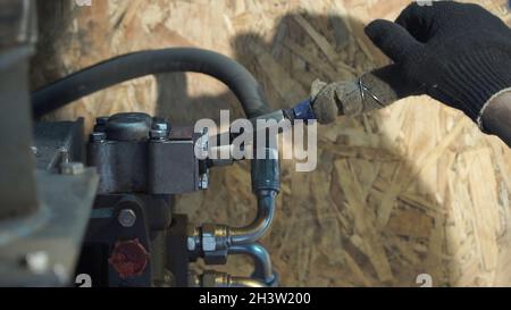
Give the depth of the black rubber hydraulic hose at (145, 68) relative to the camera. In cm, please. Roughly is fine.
Roughly 102 centimetres from the viewpoint.
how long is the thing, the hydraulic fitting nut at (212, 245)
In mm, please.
Roughly 38 millimetres.
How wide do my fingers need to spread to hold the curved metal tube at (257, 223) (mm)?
I'd say 16 millimetres.
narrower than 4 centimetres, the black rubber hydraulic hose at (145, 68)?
yep
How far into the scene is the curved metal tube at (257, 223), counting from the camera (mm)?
938 millimetres or so.
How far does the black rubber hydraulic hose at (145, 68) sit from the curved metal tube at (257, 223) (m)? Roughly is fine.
They're about 0.20 metres apart.
